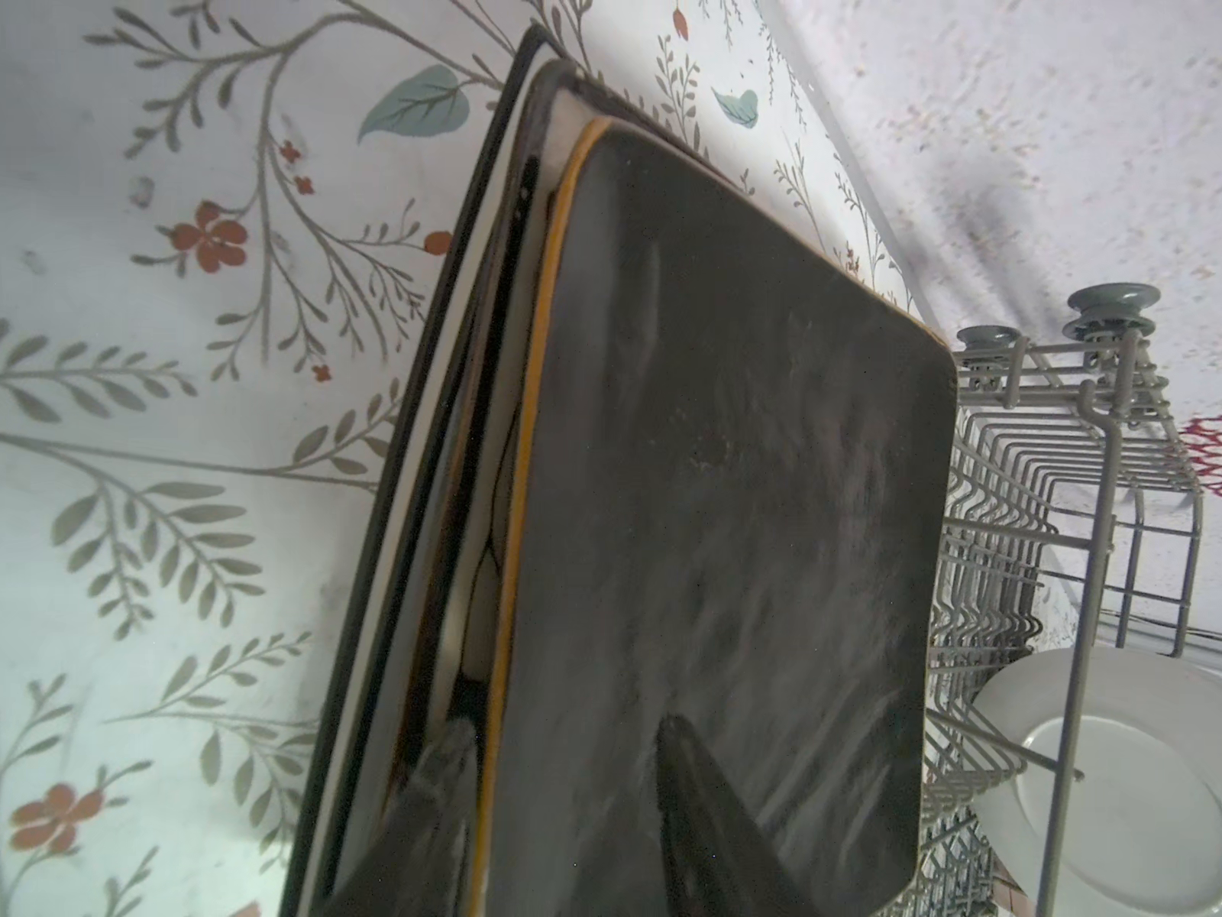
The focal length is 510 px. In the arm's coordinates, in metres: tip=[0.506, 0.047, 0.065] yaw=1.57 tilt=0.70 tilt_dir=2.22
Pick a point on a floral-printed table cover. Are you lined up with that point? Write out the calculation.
Floral-printed table cover: pixel (176, 179)
Spot straight below the gripper: (442, 632)
Error right in the picture ≈ -0.057 m
Error up in the picture ≈ 0.103 m
Picture right, in the arm's axes = (cos(yaw), sin(yaw)) = (cos(1.57), sin(1.57)) = (0.001, 1.000)
Picture up, in the arm's axes = (-sin(yaw), cos(yaw)) = (-1.000, 0.001)
Move = error right × picture right + error up × picture up = -0.057 × (0.001, 1.000) + 0.103 × (-1.000, 0.001) = (-0.103, -0.057) m
Goal = tip + move = (0.506, 0.047) + (-0.103, -0.057) = (0.403, -0.010) m
Distance to move = √((-0.103)² + (-0.057)²) = 0.118 m
Lined up (within 0.02 m)? 0.118 ≥ 0.02, so no
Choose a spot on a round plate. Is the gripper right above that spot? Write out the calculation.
Round plate: pixel (1179, 810)
Spot straight below the gripper: (442, 632)
Error right in the picture ≈ 0.414 m
Error up in the picture ≈ -0.160 m
Picture right, in the arm's axes = (cos(yaw), sin(yaw)) = (cos(1.57), sin(1.57)) = (0.001, 1.000)
Picture up, in the arm's axes = (-sin(yaw), cos(yaw)) = (-1.000, 0.001)
Move = error right × picture right + error up × picture up = 0.414 × (0.001, 1.000) + (-0.160) × (-1.000, 0.001) = (0.160, 0.414) m
Goal = tip + move = (0.506, 0.047) + (0.160, 0.414) = (0.666, 0.461) m
Distance to move = √(0.160² + 0.414²) = 0.444 m
Lined up (within 0.02 m)? 0.444 ≥ 0.02, so no
